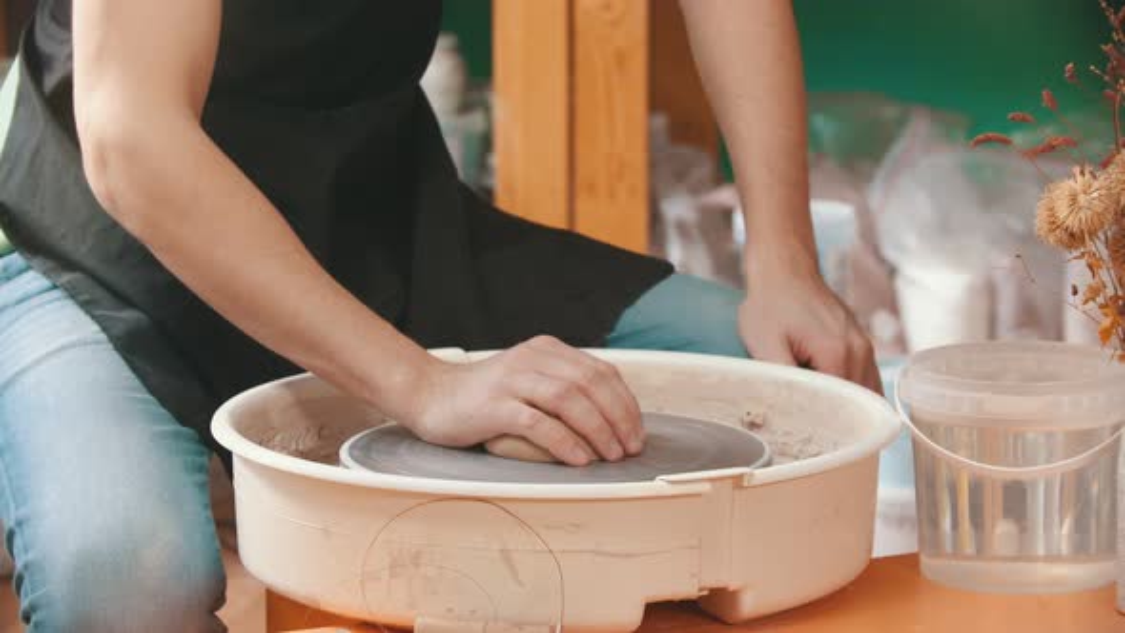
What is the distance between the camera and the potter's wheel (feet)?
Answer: Around 5.1 feet
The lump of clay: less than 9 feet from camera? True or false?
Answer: True
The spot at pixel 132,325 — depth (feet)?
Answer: Around 6.1 feet
